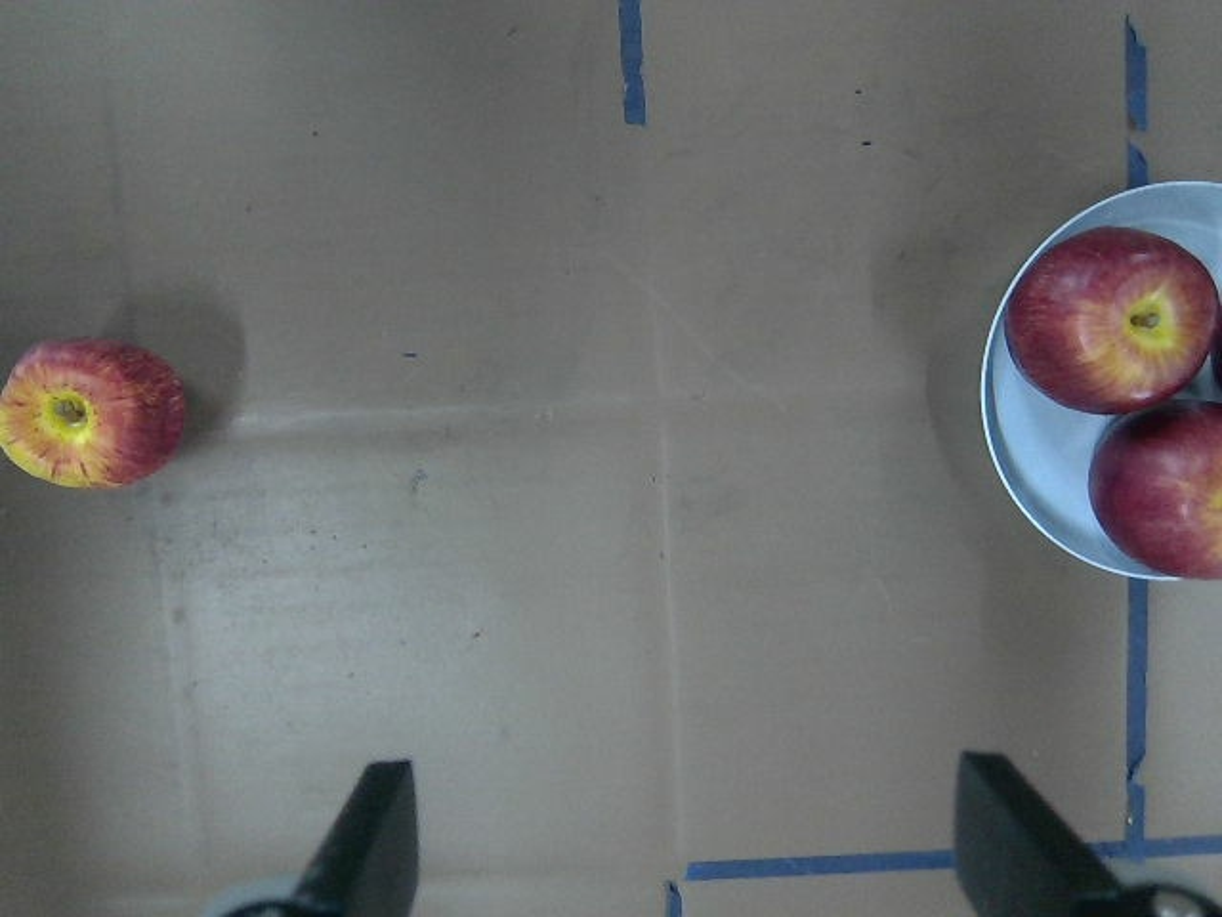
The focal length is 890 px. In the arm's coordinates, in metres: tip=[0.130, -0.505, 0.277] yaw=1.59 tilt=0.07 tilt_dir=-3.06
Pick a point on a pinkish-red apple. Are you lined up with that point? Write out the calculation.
Pinkish-red apple: at (1114, 310)
Spot straight below the gripper: (647, 560)
Error right in the image ≈ 0.187 m
Error up in the image ≈ 0.106 m
Image right, in the arm's axes = (cos(yaw), sin(yaw)) = (cos(1.59), sin(1.59)) = (-0.019, 1.000)
Image up, in the arm's axes = (-sin(yaw), cos(yaw)) = (-1.000, -0.019)
Move = error right × image right + error up × image up = 0.187 × (-0.019, 1.000) + 0.106 × (-1.000, -0.019) = (-0.110, 0.185) m
Target = tip + move = (0.130, -0.505) + (-0.110, 0.185) = (0.020, -0.320) m
Length of the move = √((-0.110)² + 0.185²) = 0.215 m
Lined up (within 0.02 m)? 0.215 ≥ 0.02, so no
